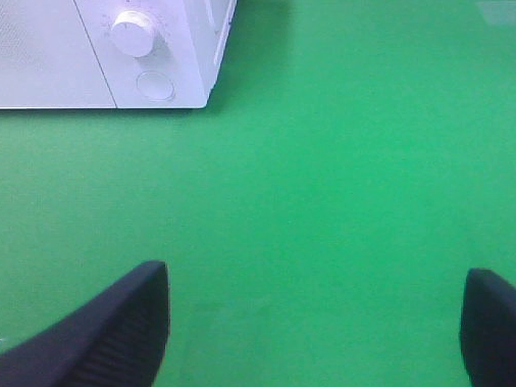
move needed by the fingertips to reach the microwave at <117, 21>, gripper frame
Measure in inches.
Left: 6.5 inches, up: 1.3 inches, forward: 13.9 inches

